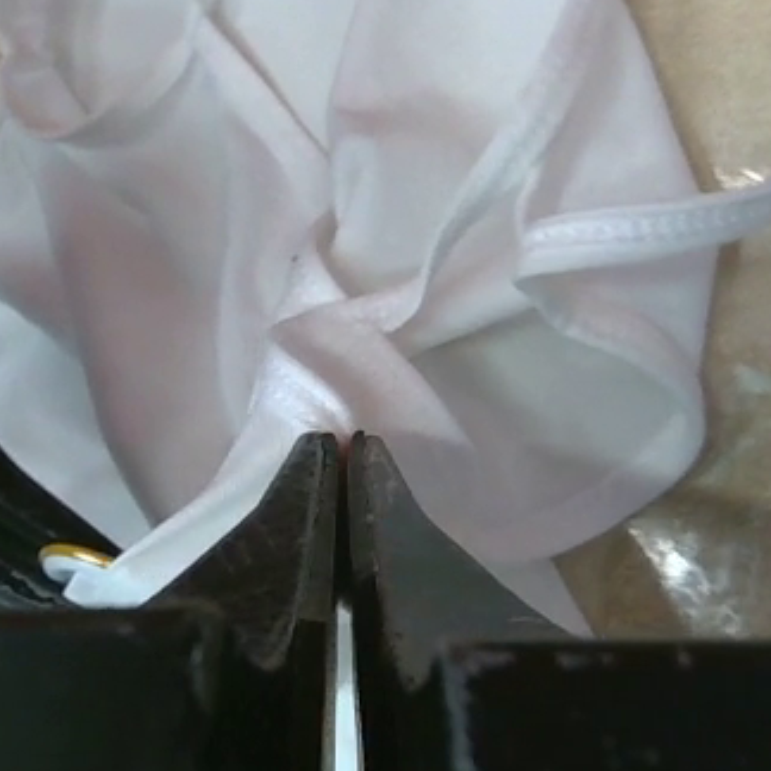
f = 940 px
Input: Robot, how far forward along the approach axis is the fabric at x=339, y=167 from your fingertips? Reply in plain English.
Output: In the gripper's forward direction, the gap from the tips to the fabric at x=339, y=167 measures 6 cm.
